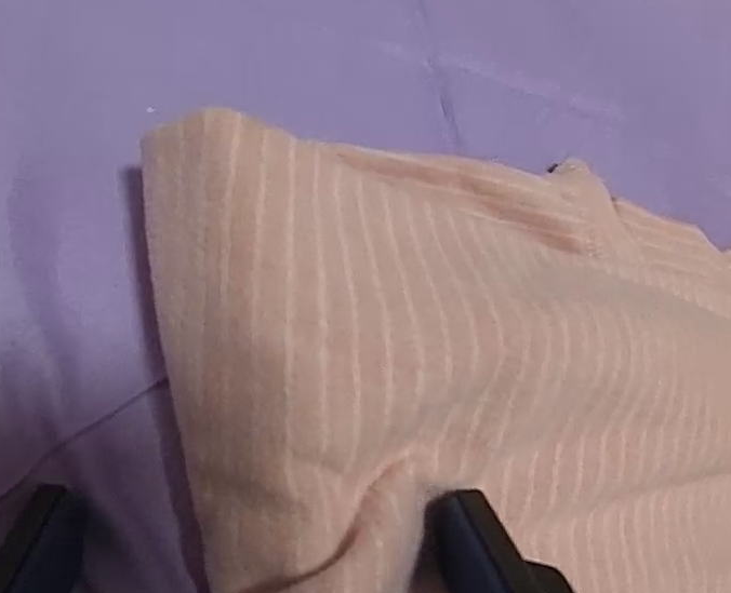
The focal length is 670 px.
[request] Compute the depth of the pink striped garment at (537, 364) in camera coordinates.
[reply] 119 millimeters
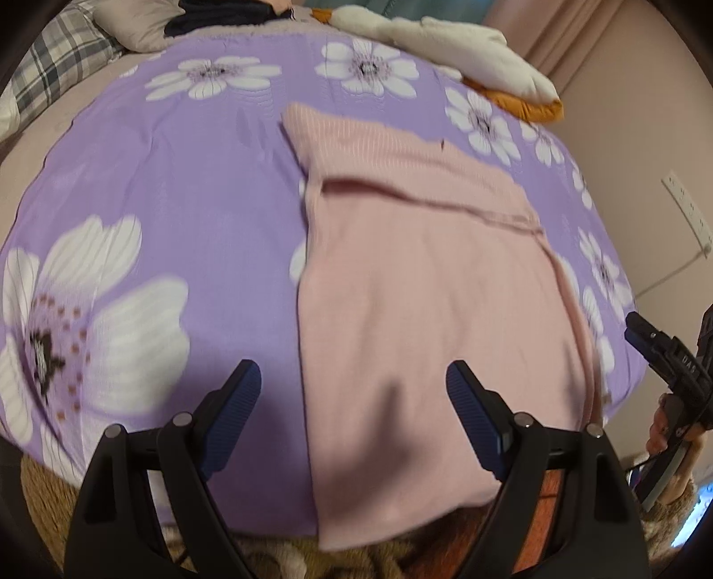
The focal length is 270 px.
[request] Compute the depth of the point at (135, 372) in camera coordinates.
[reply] 110 millimeters
